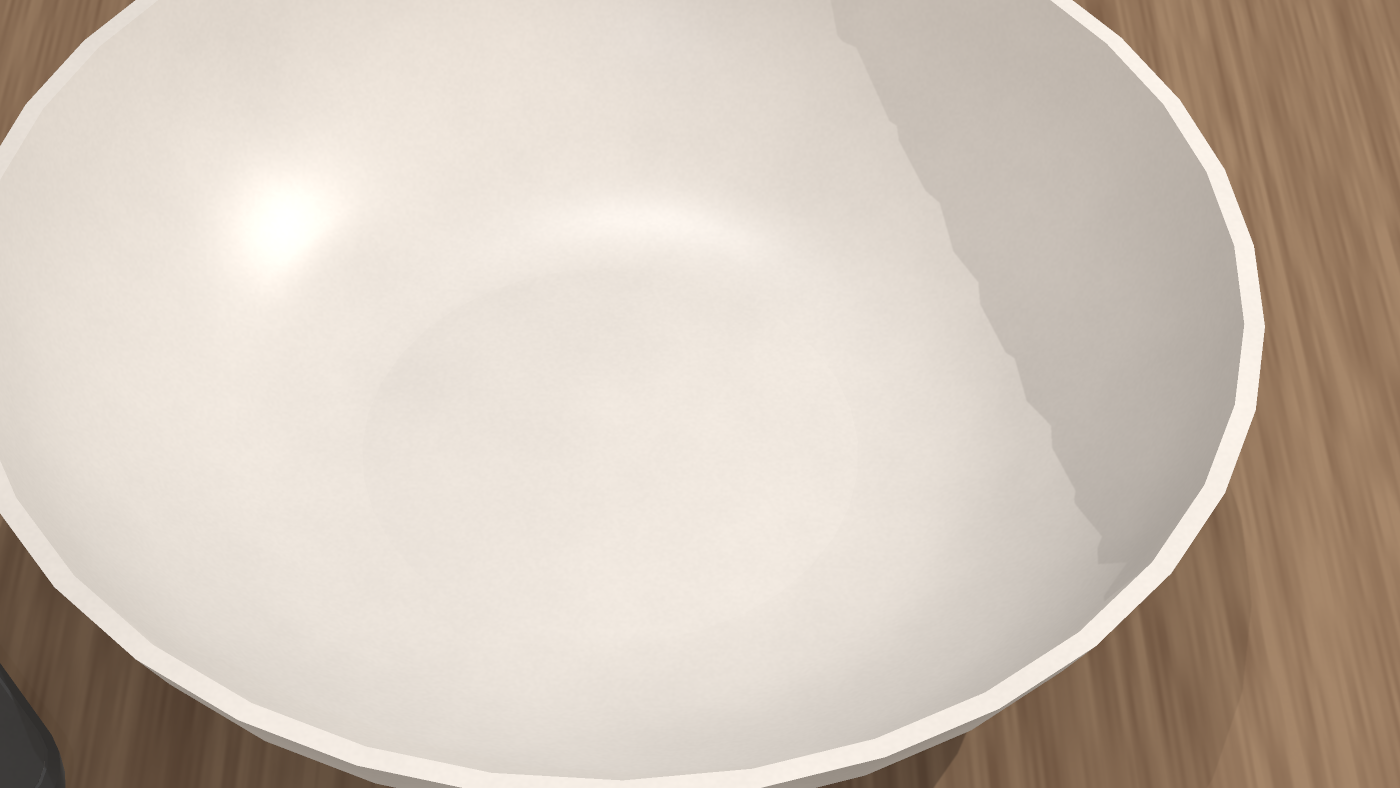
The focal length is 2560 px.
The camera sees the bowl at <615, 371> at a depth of 42.4 cm.
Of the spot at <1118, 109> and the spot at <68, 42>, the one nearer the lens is the spot at <1118, 109>.
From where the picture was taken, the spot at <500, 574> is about 39.5 cm away.
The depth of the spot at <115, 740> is 37.7 cm.
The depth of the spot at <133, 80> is 41.5 cm.
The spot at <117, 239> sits 40.8 cm from the camera.
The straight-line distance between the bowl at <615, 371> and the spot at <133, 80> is 9.1 cm.
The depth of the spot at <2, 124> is 46.6 cm.
